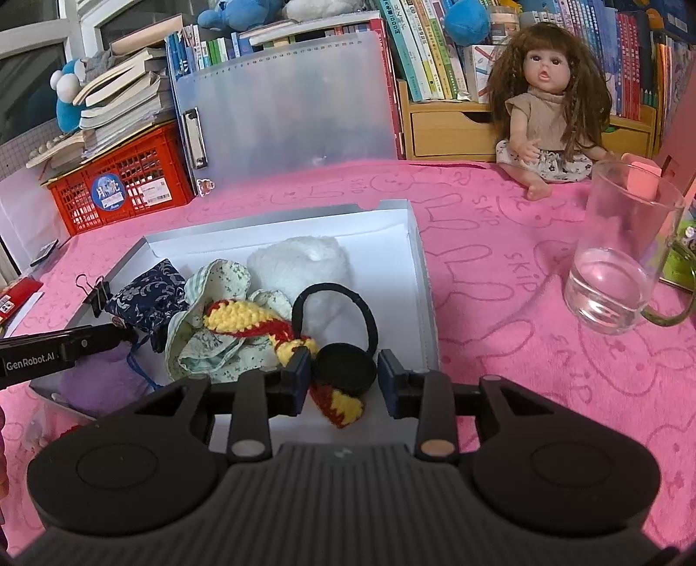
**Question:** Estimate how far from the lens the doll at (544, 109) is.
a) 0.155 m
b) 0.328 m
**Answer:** b

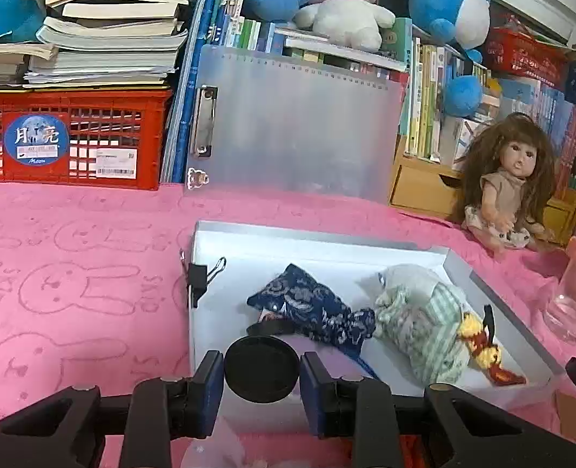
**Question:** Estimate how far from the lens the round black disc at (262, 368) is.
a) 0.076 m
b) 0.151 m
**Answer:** b

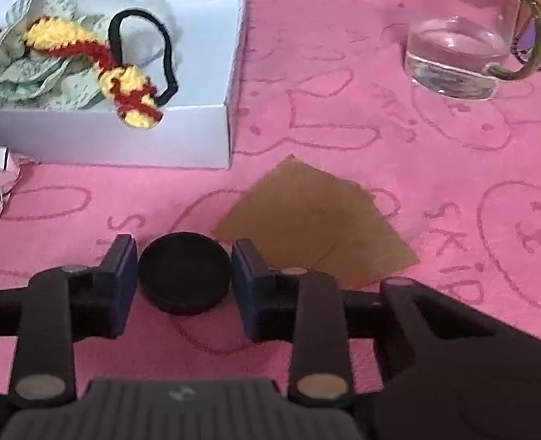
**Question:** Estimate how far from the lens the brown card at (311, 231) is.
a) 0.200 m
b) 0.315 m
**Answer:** a

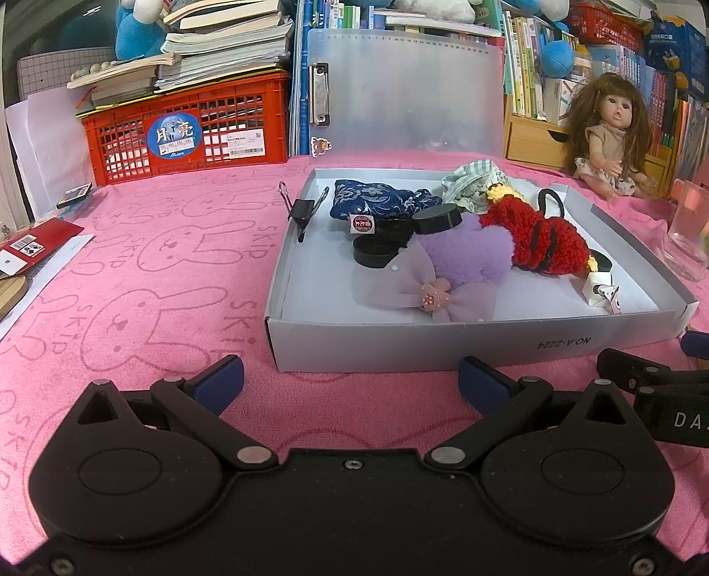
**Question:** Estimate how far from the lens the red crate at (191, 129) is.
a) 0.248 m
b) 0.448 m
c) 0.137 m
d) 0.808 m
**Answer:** b

